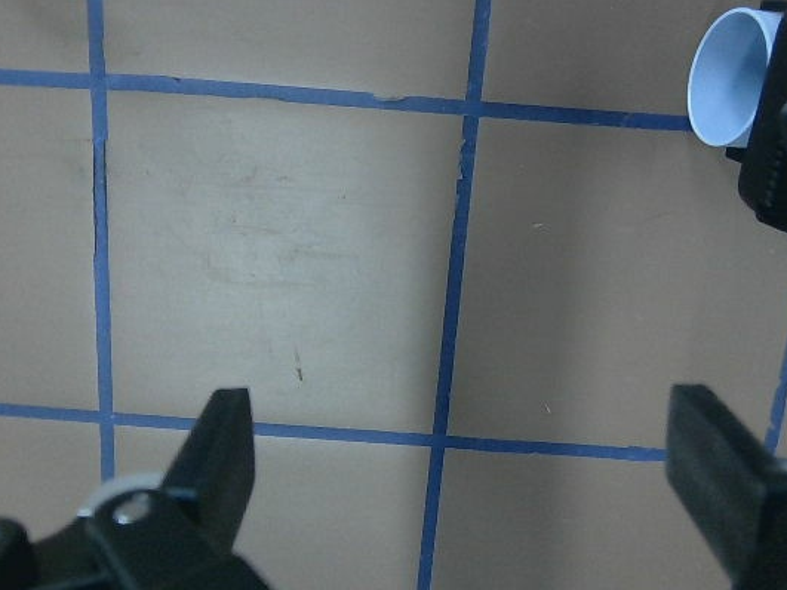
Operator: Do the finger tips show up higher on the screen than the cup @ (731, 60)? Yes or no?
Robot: No.
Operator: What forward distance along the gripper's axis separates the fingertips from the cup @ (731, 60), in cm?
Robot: 29.0 cm more.
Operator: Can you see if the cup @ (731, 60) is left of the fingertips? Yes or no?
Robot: No
